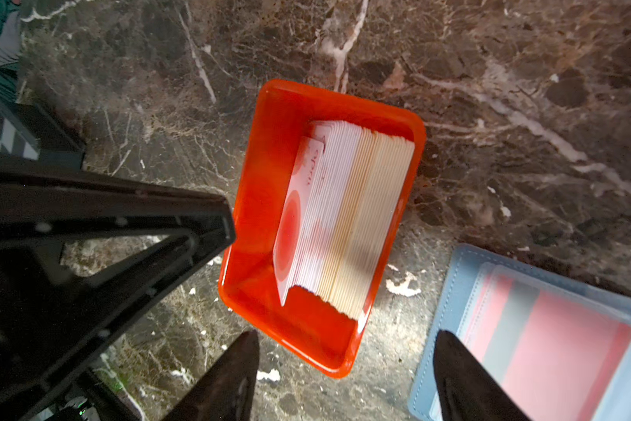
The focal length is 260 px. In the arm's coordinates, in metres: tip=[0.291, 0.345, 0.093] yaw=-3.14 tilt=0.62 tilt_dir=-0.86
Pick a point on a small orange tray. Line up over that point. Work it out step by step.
Small orange tray: pixel (321, 335)
Spot straight below the gripper: (371, 307)
Gap right in the picture ≈ -0.032 m
Gap up in the picture ≈ -0.024 m
Picture right, in the arm's axes = (cos(yaw), sin(yaw)) = (cos(-3.14), sin(-3.14)) = (-1.000, -0.002)
Picture up, in the arm's axes = (-sin(yaw), cos(yaw)) = (0.002, -1.000)
Move = gap right × picture right + gap up × picture up = -0.032 × (-1.000, -0.002) + (-0.024) × (0.002, -1.000) = (0.032, 0.024) m
Goal = tip + move = (0.291, 0.345) + (0.032, 0.024) = (0.323, 0.369) m
Distance to move = √(0.032² + 0.024²) = 0.040 m
Lined up before the move (within 0.02 m)? 0.040 ≥ 0.02, so no
